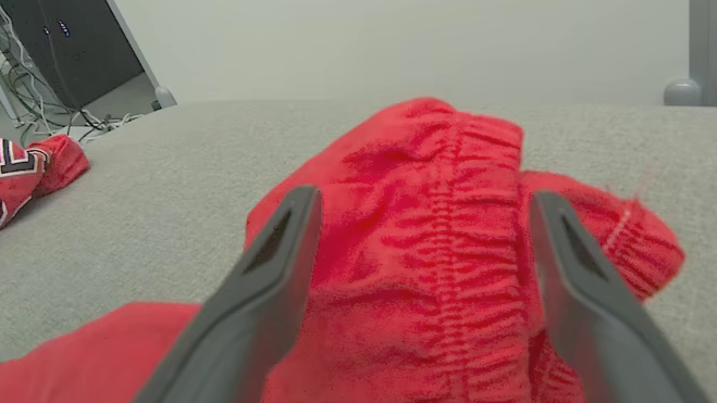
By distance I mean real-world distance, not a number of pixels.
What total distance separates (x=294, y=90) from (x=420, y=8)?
0.303m

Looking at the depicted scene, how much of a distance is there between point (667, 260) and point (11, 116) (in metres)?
2.311

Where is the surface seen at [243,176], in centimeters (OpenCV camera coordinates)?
(-7.9, -1.8, 38.4)

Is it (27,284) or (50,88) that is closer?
(27,284)

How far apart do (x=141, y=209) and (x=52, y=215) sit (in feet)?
0.301

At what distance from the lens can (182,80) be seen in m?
1.072

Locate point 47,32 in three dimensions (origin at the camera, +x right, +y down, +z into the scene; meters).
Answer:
(-0.922, -0.509, 1.681)

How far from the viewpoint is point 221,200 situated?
14.12 inches

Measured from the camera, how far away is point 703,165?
240mm

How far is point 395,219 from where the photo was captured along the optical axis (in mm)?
130

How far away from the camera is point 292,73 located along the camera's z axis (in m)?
0.877

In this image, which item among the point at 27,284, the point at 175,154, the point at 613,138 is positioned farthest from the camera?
the point at 175,154

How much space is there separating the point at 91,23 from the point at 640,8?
174.5cm

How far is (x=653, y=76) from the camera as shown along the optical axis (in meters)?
0.551

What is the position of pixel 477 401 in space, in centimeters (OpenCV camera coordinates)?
(2.7, 4.5, 12.0)

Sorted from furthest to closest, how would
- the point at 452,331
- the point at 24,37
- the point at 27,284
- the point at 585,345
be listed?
the point at 24,37 > the point at 27,284 > the point at 452,331 > the point at 585,345

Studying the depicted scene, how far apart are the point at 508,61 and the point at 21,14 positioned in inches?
61.98

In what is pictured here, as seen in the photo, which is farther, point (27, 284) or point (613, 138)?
point (27, 284)

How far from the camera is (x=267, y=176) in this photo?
1.217 ft

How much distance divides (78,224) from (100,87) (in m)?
1.622

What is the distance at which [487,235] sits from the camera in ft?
0.404

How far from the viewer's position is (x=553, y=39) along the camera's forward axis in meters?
0.591

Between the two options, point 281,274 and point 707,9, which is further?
point 707,9
